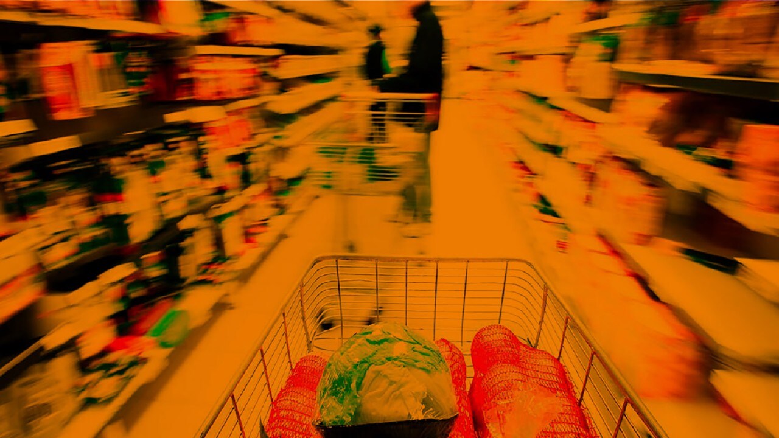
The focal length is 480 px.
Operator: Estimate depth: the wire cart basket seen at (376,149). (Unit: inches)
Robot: Depth: 87.5 inches.
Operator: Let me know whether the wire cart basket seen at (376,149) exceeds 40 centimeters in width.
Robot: yes
